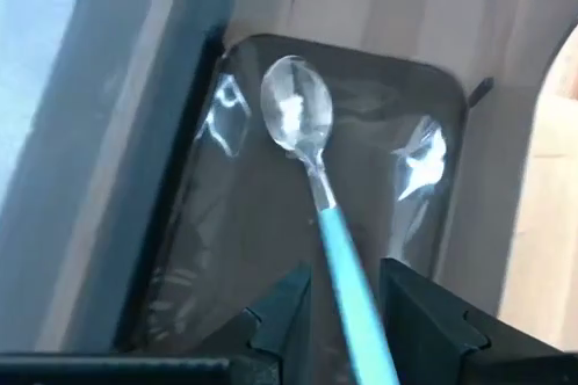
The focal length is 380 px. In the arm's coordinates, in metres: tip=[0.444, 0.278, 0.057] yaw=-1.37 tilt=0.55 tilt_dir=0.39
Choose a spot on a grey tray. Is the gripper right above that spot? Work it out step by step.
Grey tray: pixel (193, 251)
Going straight down, the gripper lands at: (350, 277)
Gap right in the picture ≈ -0.072 m
Gap up in the picture ≈ 0.013 m
Picture right, in the arm's axes = (cos(yaw), sin(yaw)) = (cos(-1.37), sin(-1.37)) = (0.199, -0.980)
Picture up, in the arm's axes = (-sin(yaw), cos(yaw)) = (0.980, 0.199)
Move = gap right * picture right + gap up * picture up = -0.072 * (0.199, -0.980) + 0.013 * (0.980, 0.199) = (-0.002, 0.073) m
New position = tip + move = (0.444, 0.278) + (-0.002, 0.073) = (0.442, 0.351) m
Length of the move = sqrt((-0.002)^2 + 0.073^2) = 0.073 m
Lined up (within 0.02 m)? 0.073 >= 0.02, so no
